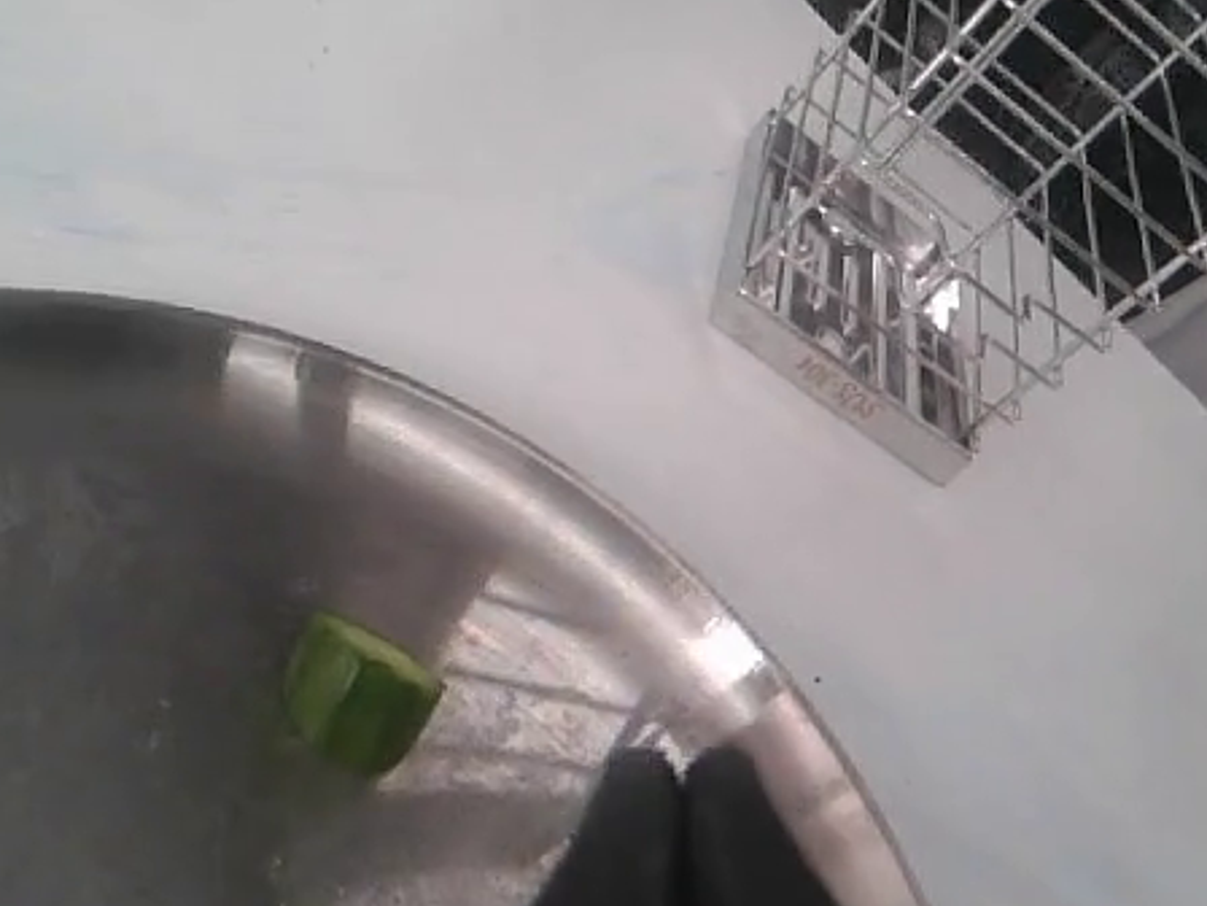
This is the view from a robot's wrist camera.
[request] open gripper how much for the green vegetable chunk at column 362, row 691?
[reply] About 2.5 centimeters.
